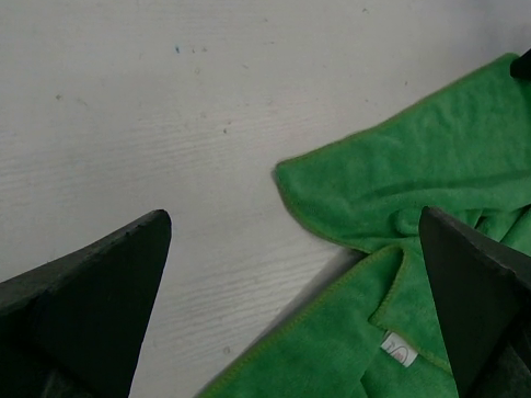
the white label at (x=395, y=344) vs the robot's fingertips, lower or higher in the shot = lower
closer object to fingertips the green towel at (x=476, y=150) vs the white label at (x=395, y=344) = the white label
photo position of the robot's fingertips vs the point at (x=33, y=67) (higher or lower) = lower
